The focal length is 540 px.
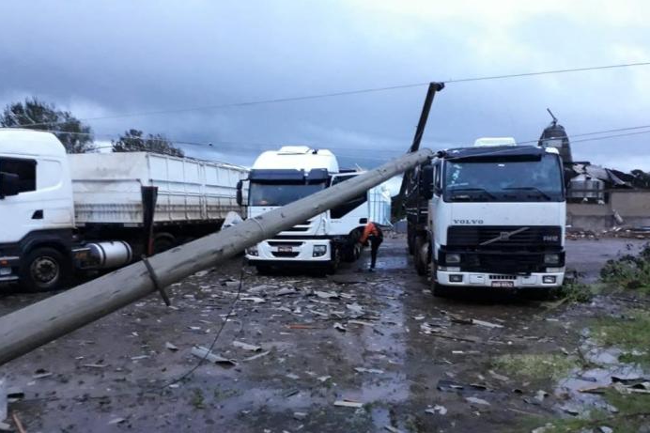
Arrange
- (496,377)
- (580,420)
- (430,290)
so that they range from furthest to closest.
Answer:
(430,290) → (496,377) → (580,420)

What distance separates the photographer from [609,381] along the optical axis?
19.2 ft

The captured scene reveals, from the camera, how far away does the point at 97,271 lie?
45.0ft

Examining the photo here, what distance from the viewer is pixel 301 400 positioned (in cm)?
533

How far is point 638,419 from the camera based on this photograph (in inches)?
116

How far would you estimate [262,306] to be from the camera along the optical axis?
33.2ft

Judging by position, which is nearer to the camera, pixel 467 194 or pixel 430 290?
pixel 467 194

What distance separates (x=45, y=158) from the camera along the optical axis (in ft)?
36.7

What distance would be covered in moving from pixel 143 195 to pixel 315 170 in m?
4.34

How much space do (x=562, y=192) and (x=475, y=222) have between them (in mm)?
1616

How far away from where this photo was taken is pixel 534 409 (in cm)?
515

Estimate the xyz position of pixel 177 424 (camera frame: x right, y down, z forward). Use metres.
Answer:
(-1.28, 1.81, 4.74)

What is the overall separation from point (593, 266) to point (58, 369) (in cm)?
1504

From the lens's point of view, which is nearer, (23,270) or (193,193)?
(23,270)

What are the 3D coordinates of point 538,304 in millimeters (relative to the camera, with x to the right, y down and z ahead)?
(4115, 1700, 10452)

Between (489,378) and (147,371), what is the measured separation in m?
3.89

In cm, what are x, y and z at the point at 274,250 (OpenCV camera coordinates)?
(-123, 83, 1330)

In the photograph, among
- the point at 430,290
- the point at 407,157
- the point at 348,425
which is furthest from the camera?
the point at 430,290

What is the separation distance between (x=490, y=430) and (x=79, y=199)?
12.1 meters

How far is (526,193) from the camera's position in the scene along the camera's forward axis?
9.63m

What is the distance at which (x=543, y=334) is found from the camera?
26.8 ft

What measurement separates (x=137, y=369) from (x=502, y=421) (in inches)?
159

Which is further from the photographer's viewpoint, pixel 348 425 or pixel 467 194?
pixel 467 194
